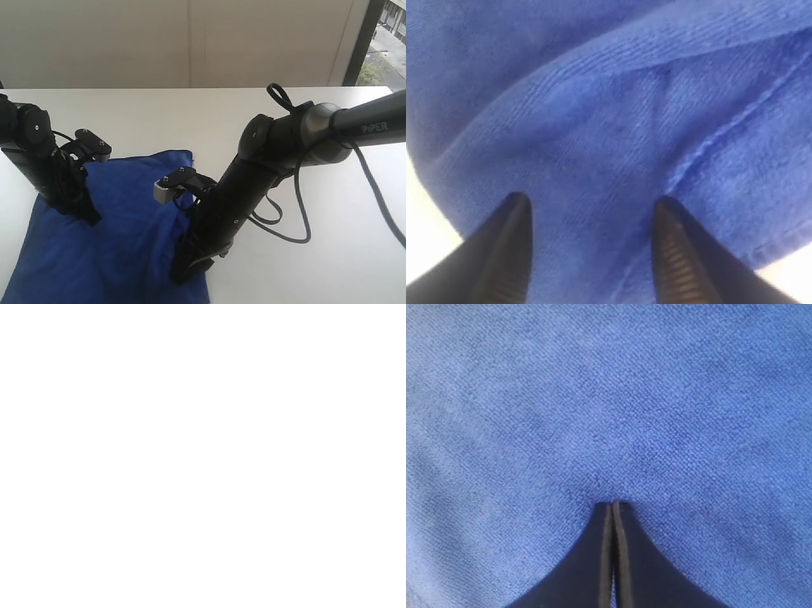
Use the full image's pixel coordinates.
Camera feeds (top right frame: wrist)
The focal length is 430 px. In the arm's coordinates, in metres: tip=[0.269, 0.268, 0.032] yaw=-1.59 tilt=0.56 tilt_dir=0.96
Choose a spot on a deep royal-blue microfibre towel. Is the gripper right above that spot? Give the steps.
Deep royal-blue microfibre towel: pixel (575, 54)
Where the gripper would land: (607, 217)
Offset right in the image ≈ -0.005 m
Offset up in the image ≈ 0.048 m
Image right, in the arm's axes = (cos(yaw), sin(yaw)) = (cos(-1.59), sin(-1.59)) = (-0.019, -1.000)
Image up, in the arm's axes = (-sin(yaw), cos(yaw)) = (1.000, -0.019)
Move = offset right × image right + offset up × image up = -0.005 × (-0.019, -1.000) + 0.048 × (1.000, -0.019) = (0.048, 0.004) m
New position = tip + move = (0.269, 0.268) + (0.048, 0.004) = (0.317, 0.272) m
Distance to move = √(0.048² + 0.004²) = 0.048 m
Lined up (within 0.02 m)? 0.048 ≥ 0.02, so no
